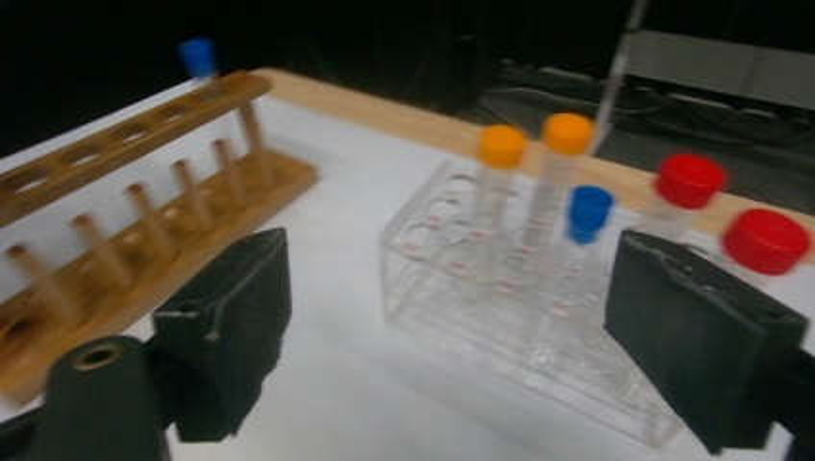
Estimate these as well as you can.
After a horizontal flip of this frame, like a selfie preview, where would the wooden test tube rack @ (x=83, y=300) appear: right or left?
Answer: right
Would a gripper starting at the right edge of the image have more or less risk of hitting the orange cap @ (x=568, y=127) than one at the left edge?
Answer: more
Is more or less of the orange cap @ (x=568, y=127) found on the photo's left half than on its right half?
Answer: less
